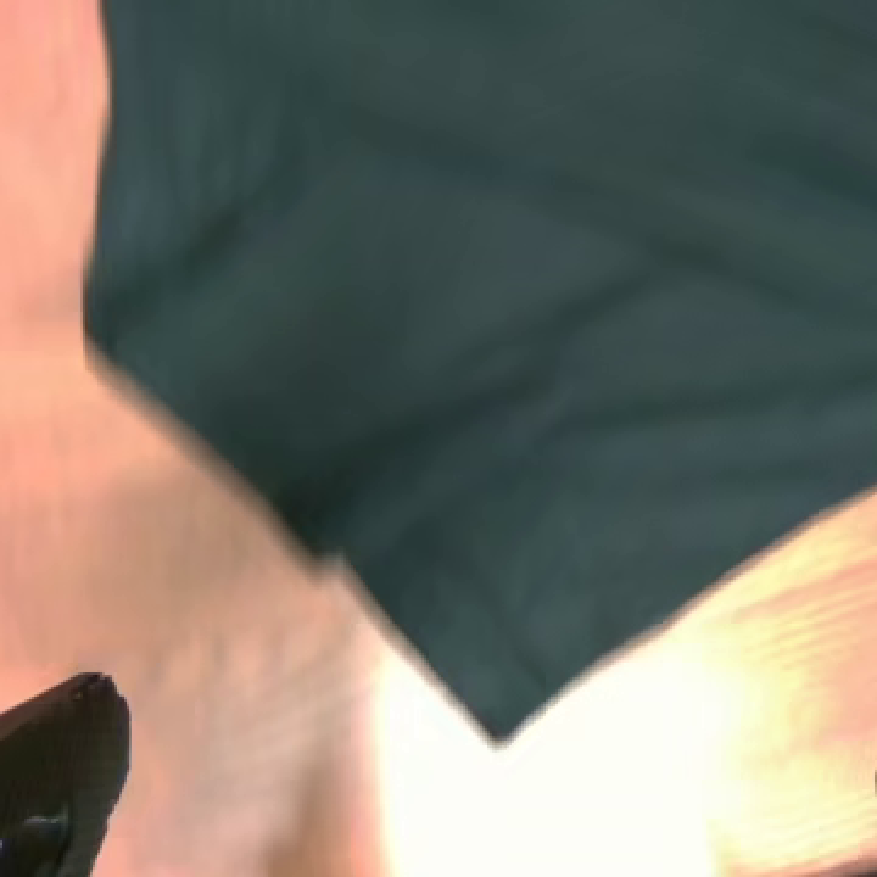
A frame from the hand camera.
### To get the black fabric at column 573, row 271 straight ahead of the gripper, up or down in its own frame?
down

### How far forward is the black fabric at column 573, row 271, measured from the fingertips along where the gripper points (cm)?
34.6

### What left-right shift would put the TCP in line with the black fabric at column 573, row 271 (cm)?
3.3 right

